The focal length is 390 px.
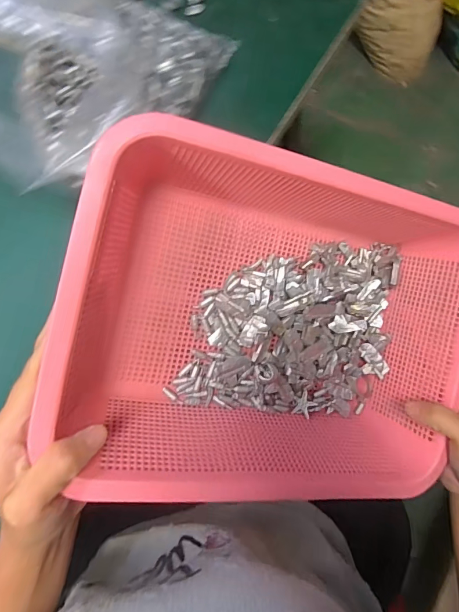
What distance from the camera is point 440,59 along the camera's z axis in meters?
1.232

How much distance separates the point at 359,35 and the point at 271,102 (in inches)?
41.96

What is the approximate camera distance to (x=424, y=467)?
12.53 inches

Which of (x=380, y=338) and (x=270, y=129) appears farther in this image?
(x=270, y=129)

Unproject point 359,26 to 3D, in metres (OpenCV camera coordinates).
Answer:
(0.426, -0.914, 1.145)

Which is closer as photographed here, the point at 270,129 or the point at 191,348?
the point at 191,348

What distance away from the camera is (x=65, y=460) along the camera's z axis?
222mm

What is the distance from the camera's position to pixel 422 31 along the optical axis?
1.119m

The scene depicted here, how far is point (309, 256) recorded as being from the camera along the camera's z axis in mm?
334

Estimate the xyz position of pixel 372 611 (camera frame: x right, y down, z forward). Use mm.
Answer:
(143, 298, 418)

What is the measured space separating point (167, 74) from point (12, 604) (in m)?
0.457

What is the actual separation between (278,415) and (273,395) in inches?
0.67

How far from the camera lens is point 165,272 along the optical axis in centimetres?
30.6

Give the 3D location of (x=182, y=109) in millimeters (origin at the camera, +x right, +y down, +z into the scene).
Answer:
(-53, -225, 421)

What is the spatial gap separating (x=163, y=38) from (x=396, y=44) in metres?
1.116

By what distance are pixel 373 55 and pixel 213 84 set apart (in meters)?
1.111

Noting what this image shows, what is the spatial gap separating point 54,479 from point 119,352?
102 millimetres

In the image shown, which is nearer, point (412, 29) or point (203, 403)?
point (203, 403)

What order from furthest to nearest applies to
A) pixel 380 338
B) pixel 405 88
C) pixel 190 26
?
1. pixel 405 88
2. pixel 190 26
3. pixel 380 338

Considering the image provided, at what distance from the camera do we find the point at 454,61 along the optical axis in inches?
50.11

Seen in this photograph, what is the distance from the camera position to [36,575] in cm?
27.2

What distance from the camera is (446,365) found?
1.031 ft

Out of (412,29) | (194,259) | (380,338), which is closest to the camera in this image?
(194,259)
